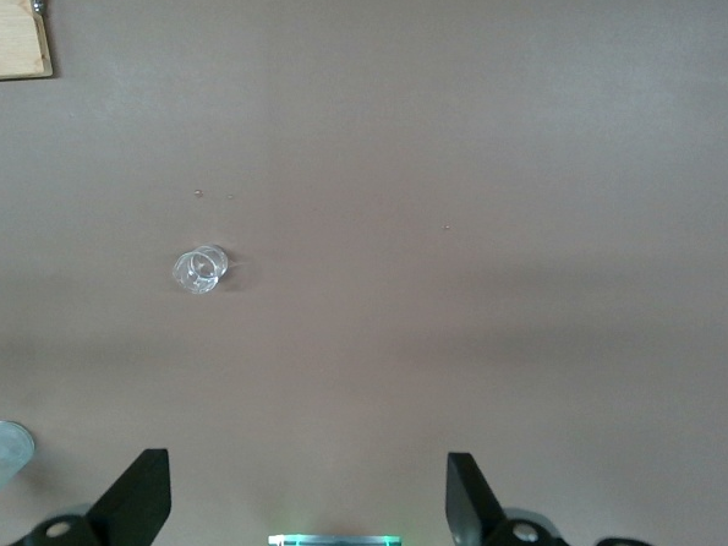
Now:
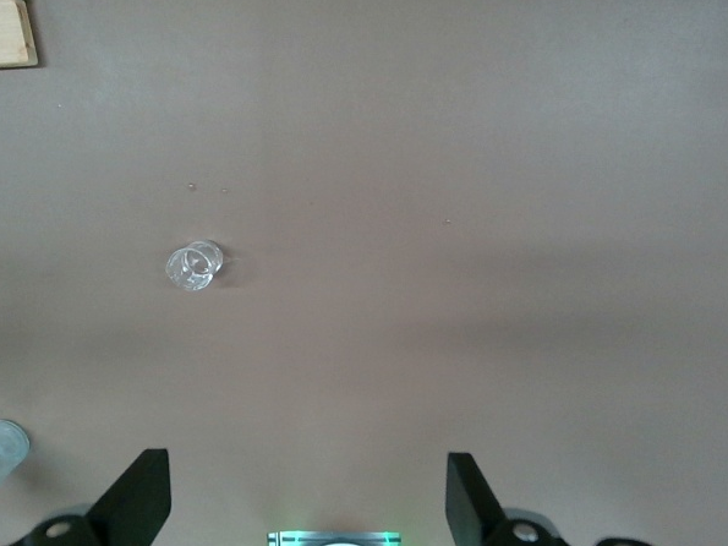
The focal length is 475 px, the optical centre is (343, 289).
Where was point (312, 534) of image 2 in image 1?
[313, 538]
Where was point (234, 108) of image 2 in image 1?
[240, 117]
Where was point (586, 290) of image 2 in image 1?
[582, 295]
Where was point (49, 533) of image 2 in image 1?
on the gripper
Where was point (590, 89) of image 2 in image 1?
[583, 101]
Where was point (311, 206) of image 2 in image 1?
[314, 212]
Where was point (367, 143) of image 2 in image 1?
[369, 152]
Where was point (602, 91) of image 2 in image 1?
[595, 102]
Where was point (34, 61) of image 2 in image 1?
[49, 72]
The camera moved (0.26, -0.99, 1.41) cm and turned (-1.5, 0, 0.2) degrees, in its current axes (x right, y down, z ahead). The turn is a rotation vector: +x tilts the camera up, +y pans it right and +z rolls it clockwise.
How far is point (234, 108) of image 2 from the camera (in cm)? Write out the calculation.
Match in image 1: (240, 117)
Lens distortion: small
With the camera's turn undone = (240, 117) rotated by (1.5, 0, -0.2) degrees = (238, 103)
Shift in y = 103 − 108 = -5 px, too small to triangulate
Depth by eye ≈ 52.3 cm
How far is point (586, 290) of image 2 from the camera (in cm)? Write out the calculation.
Match in image 1: (582, 295)
Lens distortion: small
With the camera's turn undone = (582, 295) rotated by (1.5, 0, -0.2) degrees = (582, 282)
Shift in y = 282 − 290 = -8 px, too small to triangulate
Depth by eye ≈ 58.3 cm
